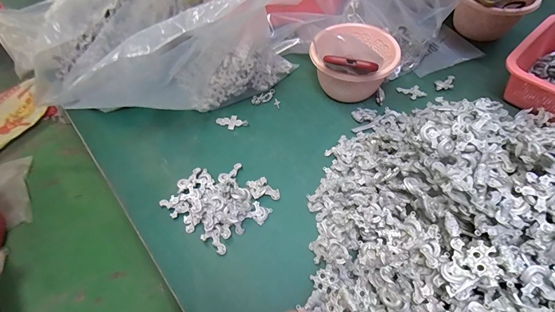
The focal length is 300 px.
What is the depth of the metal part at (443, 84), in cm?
56.6
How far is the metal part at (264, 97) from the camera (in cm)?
57.0
